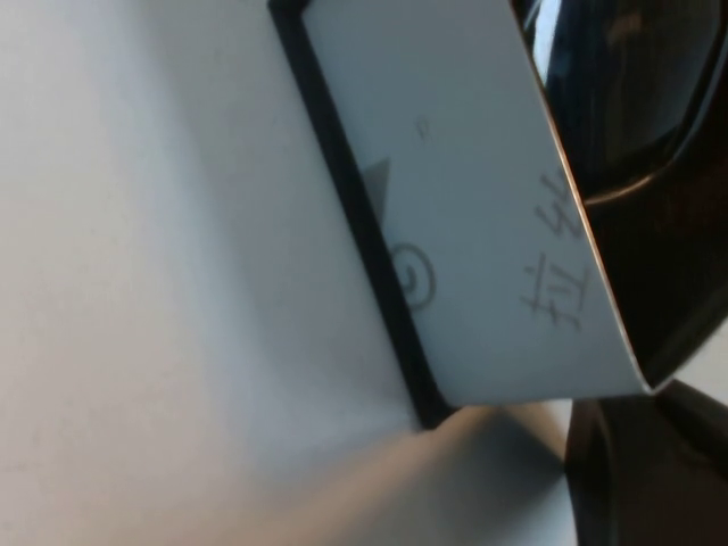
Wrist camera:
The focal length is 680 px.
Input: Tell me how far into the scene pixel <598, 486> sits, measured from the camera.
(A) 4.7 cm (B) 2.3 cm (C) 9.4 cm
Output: C
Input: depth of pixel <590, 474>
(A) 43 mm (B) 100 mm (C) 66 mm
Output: B
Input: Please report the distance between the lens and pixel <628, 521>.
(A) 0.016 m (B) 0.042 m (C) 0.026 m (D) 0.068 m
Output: D
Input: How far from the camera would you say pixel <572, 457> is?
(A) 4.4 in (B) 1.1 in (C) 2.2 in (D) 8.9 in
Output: A
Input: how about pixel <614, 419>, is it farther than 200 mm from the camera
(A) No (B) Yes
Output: A
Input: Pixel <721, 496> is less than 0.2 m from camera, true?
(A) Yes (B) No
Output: A
